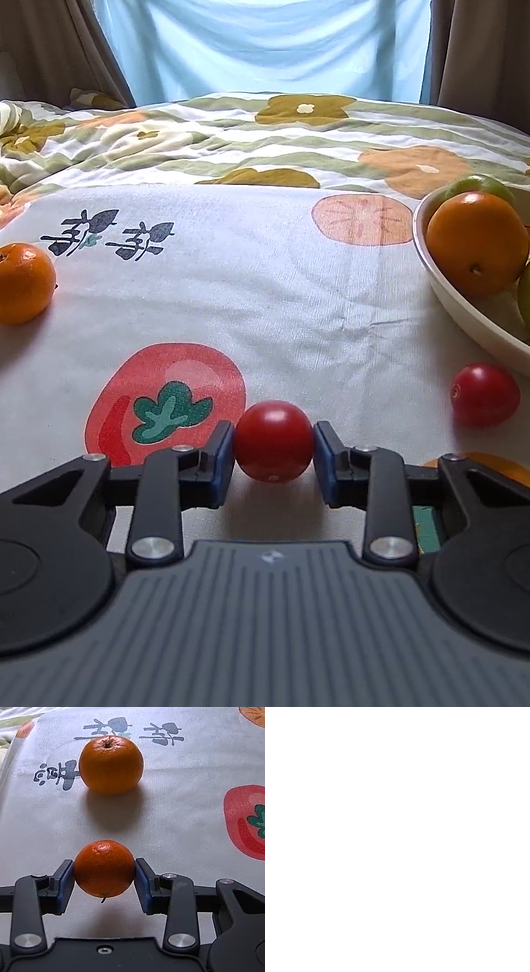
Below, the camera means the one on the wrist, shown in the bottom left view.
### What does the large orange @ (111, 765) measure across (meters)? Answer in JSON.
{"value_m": 0.058}

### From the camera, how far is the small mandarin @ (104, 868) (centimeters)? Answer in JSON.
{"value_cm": 13.2}

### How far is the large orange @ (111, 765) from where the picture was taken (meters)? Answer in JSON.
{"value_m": 0.217}

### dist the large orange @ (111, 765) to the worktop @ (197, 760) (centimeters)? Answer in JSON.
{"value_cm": 10.3}

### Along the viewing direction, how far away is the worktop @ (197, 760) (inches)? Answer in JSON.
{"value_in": 10.3}

